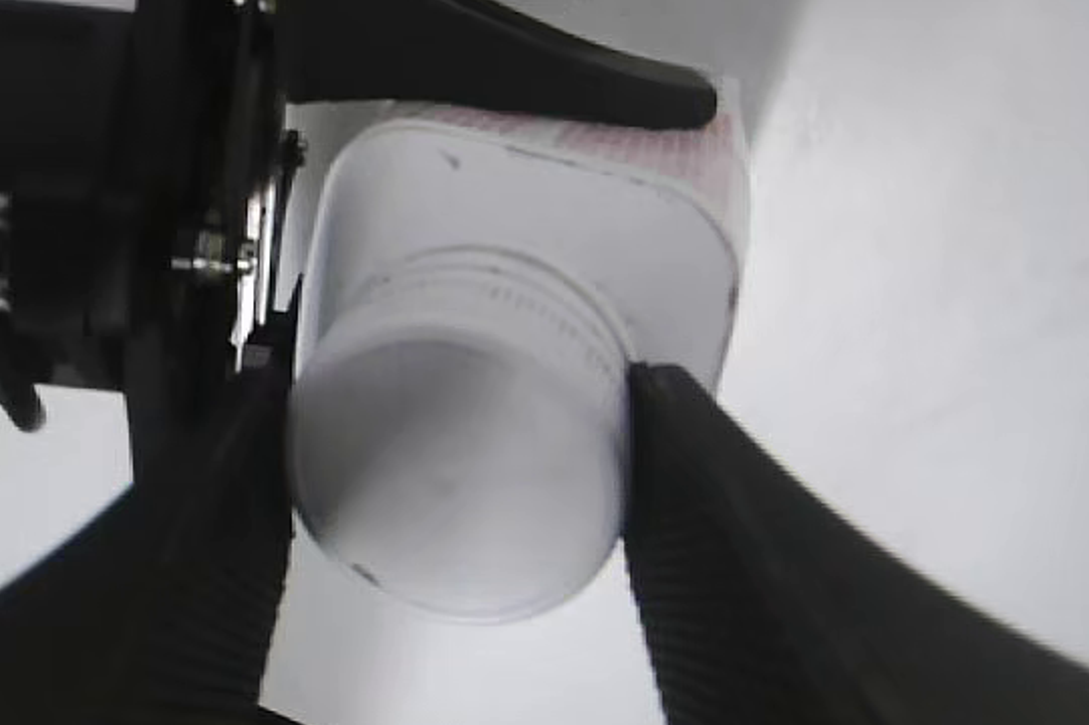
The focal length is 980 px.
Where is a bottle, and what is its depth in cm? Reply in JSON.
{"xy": [669, 220], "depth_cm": 12.9}
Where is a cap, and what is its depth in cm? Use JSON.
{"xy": [457, 476], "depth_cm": 10.9}
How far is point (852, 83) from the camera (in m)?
0.198
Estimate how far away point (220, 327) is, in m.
0.185
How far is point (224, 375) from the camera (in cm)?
19.2
